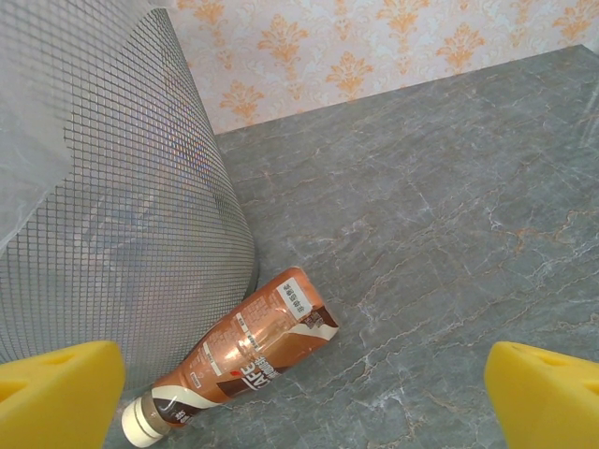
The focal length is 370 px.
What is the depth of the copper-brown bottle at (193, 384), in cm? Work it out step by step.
True size ≈ 16.4 cm
Opposite edges: (124, 432), (320, 297)
Apparent size = sqrt((320 - 124)^2 + (432 - 297)^2) = 238 px
Depth = focal length * true size / apparent size = 370 * 16.4 / 238 = 25.5 cm
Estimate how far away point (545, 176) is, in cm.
34.6
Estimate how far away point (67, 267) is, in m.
0.152
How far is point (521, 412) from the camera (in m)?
0.080
